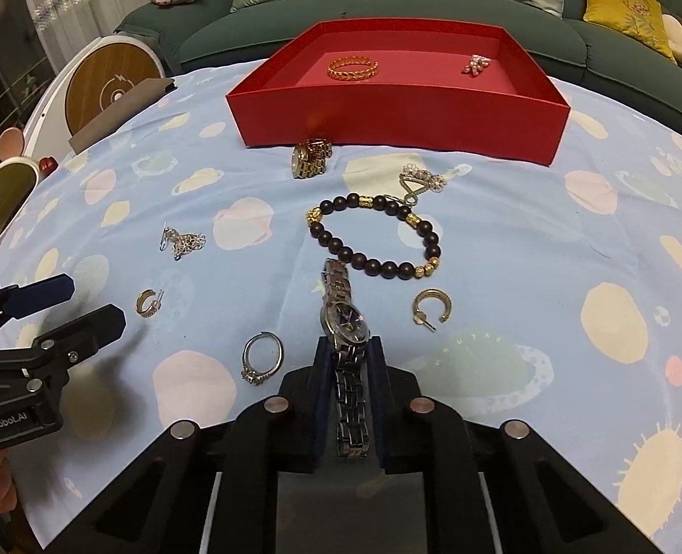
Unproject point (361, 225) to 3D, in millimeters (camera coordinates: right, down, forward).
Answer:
(11, -28, 168)

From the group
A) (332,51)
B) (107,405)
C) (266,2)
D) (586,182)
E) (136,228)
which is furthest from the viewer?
(266,2)

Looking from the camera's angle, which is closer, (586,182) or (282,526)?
(282,526)

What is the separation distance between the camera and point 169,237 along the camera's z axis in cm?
18.9

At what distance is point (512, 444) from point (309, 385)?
6.1cm

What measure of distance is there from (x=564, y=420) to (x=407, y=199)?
0.143m

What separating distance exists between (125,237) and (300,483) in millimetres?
211

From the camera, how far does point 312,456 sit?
2.64 inches

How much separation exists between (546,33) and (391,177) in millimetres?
831

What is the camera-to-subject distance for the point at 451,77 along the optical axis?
0.858 ft

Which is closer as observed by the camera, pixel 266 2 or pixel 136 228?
pixel 136 228

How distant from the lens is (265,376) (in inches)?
5.08

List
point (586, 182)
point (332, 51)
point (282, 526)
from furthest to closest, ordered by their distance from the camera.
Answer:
1. point (332, 51)
2. point (586, 182)
3. point (282, 526)

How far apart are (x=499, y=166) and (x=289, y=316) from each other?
16.0cm

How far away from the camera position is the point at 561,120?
0.140 metres

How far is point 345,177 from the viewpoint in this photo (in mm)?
185

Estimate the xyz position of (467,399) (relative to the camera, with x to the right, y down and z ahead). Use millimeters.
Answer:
(51, 50, 111)

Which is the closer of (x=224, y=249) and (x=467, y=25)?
(x=224, y=249)

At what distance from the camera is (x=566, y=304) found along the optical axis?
0.122 meters

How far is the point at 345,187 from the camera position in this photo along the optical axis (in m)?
0.184

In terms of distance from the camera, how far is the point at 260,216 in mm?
184

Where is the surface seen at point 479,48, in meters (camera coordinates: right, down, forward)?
(0.173, -0.285, 0.281)

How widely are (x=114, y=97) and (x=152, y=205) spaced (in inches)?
40.49
